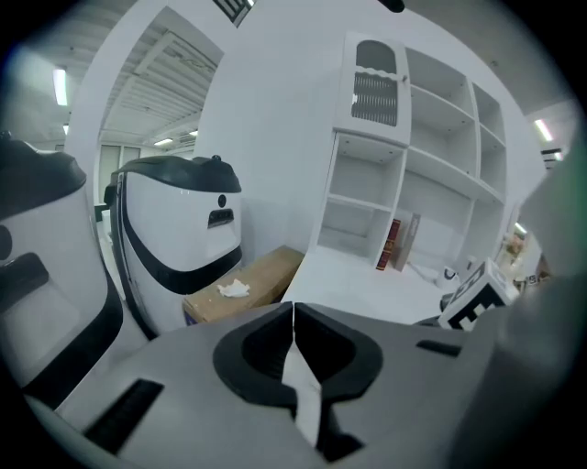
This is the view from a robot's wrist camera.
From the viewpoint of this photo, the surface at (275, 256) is 26.7 in away.
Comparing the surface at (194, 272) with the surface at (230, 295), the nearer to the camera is the surface at (230, 295).
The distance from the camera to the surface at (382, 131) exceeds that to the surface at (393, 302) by 2.2 in.
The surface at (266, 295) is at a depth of 16.8 in.
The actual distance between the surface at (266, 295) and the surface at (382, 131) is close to 28.1 in.
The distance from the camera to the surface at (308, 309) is 3.6 in.
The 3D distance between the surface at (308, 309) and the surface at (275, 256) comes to 23.5 in.
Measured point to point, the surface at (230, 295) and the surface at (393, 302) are 18.8 in apart.
